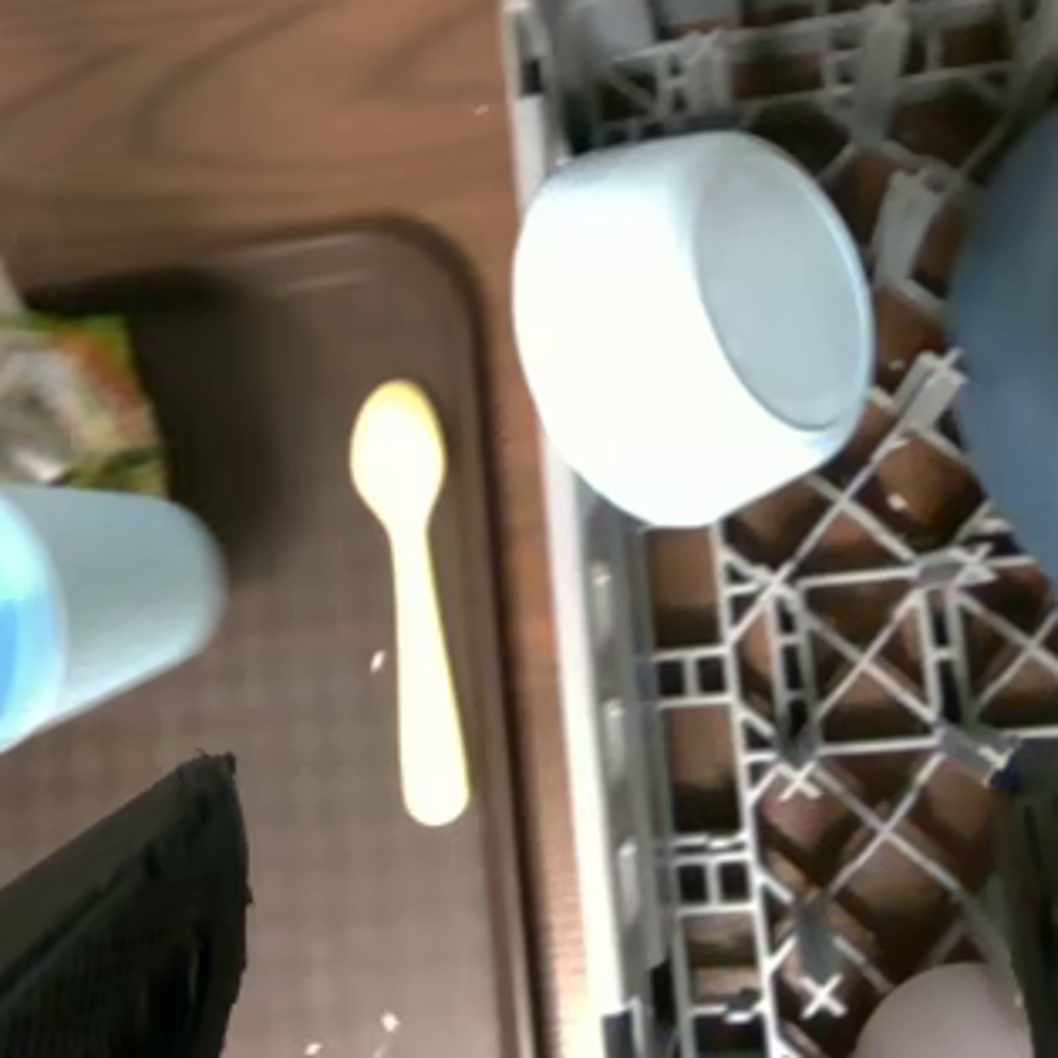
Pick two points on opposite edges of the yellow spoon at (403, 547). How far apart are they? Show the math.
Real span: about 16.0 cm
Endpoints: (391, 382), (424, 822)
Apparent span = sqrt((424 - 391)^2 + (822 - 382)^2) = 441 px
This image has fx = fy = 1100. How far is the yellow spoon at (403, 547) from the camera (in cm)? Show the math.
Depth = focal length * real span / apparent span = 1100 * 16.0 / 441 = 39.9 cm
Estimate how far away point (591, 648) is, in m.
0.296
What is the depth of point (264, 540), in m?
0.415
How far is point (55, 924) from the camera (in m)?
0.068
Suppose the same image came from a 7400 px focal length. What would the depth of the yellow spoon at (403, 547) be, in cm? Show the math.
Depth = focal length * real span / apparent span = 7400 * 16.0 / 441 = 268.5 cm
